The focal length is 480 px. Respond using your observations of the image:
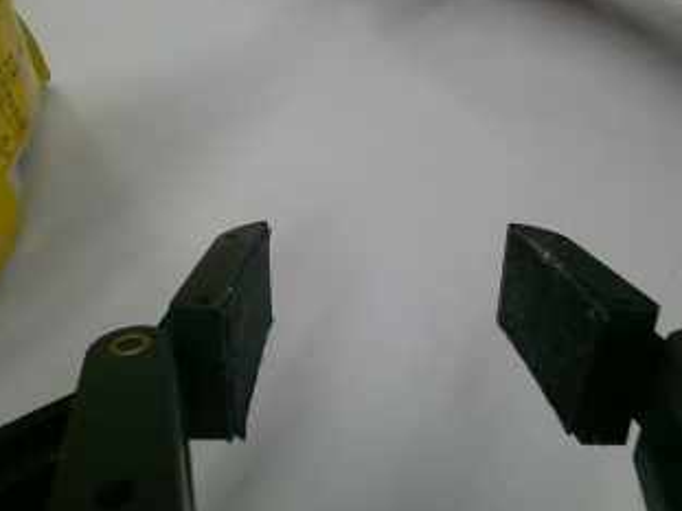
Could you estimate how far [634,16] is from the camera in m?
0.312

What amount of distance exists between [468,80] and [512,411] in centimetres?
16.5

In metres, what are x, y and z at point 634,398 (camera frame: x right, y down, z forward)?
(0.046, 0.022, 0.074)

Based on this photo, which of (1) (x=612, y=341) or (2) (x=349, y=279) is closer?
(1) (x=612, y=341)

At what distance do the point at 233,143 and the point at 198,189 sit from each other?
0.087 ft

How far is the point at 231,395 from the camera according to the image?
7.6 cm

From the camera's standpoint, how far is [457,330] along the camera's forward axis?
18.1 centimetres

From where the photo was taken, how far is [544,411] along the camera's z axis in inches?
6.90

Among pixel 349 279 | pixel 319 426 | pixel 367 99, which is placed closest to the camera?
pixel 319 426

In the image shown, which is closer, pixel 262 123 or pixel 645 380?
pixel 645 380

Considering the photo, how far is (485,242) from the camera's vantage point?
203 mm

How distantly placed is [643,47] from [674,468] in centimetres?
32.0

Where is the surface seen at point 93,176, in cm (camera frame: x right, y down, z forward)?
(-9.0, -2.9, 17.1)

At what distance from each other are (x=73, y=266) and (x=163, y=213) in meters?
0.034

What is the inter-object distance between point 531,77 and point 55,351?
0.257 metres

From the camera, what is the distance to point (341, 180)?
0.197 m

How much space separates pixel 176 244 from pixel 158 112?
0.197 feet

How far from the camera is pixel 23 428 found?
0.063m

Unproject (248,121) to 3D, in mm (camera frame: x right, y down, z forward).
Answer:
(-39, -56, 199)

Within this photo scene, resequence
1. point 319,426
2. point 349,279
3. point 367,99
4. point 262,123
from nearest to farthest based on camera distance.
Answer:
point 319,426 < point 349,279 < point 262,123 < point 367,99

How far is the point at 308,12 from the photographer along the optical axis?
0.782 ft

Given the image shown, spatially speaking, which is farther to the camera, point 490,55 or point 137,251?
point 490,55

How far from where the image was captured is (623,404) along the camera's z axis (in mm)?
75
